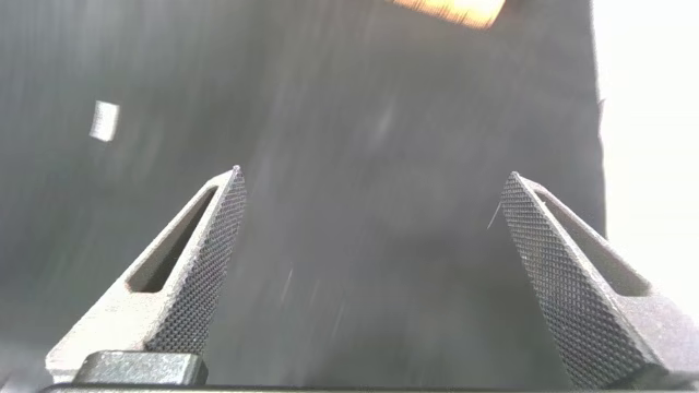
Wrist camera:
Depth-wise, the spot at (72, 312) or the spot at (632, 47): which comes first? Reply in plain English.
The spot at (72, 312) is closer to the camera.
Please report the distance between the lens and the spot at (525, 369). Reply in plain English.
282 millimetres.
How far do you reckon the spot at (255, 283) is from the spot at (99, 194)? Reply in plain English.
Estimated: 151 millimetres.
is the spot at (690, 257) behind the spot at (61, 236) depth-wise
yes
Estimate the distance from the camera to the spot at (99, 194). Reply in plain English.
Maybe 293 millimetres.
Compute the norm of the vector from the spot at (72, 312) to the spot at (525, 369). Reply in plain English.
That's roughly 350 millimetres.
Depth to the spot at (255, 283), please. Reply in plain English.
Estimated at 281 millimetres.
